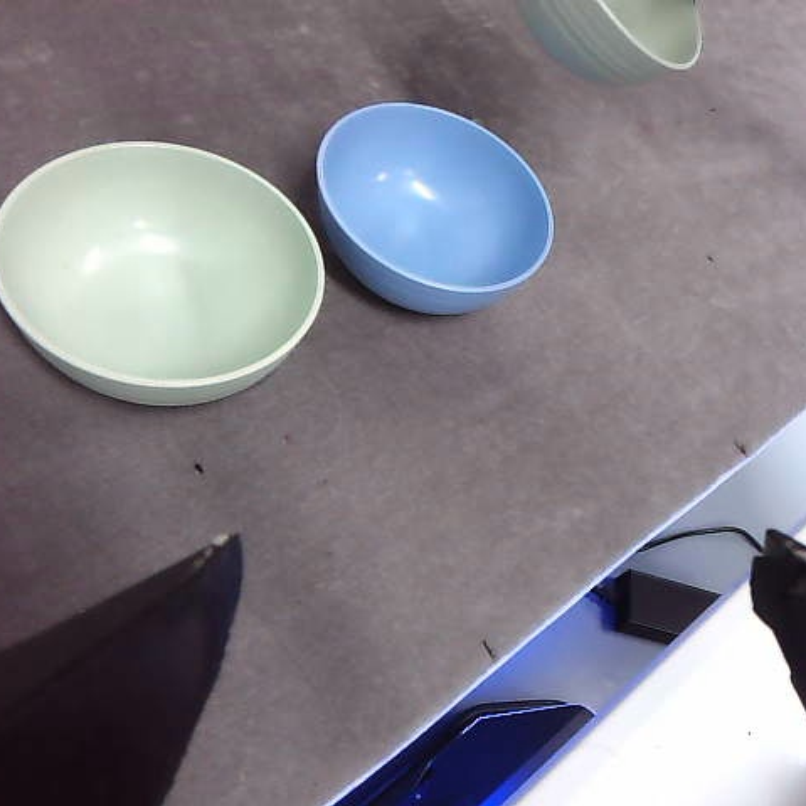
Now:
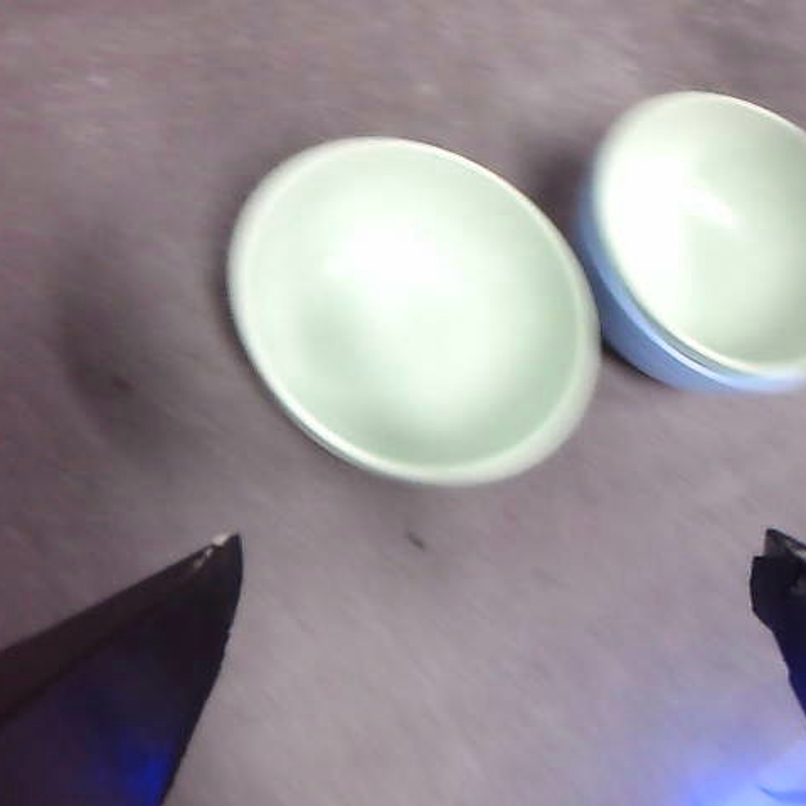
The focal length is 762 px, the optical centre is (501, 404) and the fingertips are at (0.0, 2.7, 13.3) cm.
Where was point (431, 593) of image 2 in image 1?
[216, 506]
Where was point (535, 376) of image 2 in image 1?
[287, 309]
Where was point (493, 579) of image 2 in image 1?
[275, 489]
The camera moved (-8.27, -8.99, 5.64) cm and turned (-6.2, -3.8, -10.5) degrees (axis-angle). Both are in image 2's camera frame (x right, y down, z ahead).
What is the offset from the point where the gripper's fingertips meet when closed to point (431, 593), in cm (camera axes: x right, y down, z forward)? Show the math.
Match in image 1: (216, 506)
Lens distortion: small
Corrected for the turn = (216, 506) rotated by (6.2, 3.8, 10.5) degrees = (267, 375)
Parallax in y = 375 - 593 = -218 px
Pixels from centre = 375 - 404 = -29 px
Depth = (focal length * move down - pixels from centre * move ahead) / parallax = (762 * (-8.99) - (-29) * 5.64) / (-218) = (-6850.38 - (-163.56)) / (-218) = -6686.82 / (-218) = 30.7 cm
Right of the camera = (x - centre x) * depth / focal length = (431 - 501) * 30.7 / 762 = -2.8 cm
Down from the camera = (y - centre y) * depth / focal length = (593 - 404) * 30.7 / 762 = 7.6 cm
Offset = (right, down, depth) - fingertips = (-2.8, 7.6, 30.7) - (0.0, 2.7, 13.3) = (-2.8, 4.9, 17.4) cm
Between the fingers? no
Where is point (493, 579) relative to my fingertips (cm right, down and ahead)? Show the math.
Match in image 1: (275, 489)
Lens distortion: small
Corrected for the turn = (275, 489) rotated by (6.2, 3.8, 10.5) degrees = (325, 369)
Parallax in y = 369 - 579 = -210 px
Pixels from centre = 369 - 404 = -35 px
Depth = (focal length * move down - pixels from centre * move ahead) / parallax = (762 * (-8.99) - (-35) * 5.64) / (-210) = (-6850.38 - (-197.4)) / (-210) = -6652.98 / (-210) = 31.7 cm
Right of the camera = (x - centre x) * depth / focal length = (493 - 501) * 31.7 / 762 = -0.3 cm
Down from the camera = (y - centre y) * depth / focal length = (579 - 404) * 31.7 / 762 = 7.3 cm
Offset = (right, down, depth) - fingertips = (-0.3, 7.3, 31.7) - (0.0, 2.7, 13.3) = (-0.3, 4.6, 18.4) cm
Between the fingers? no
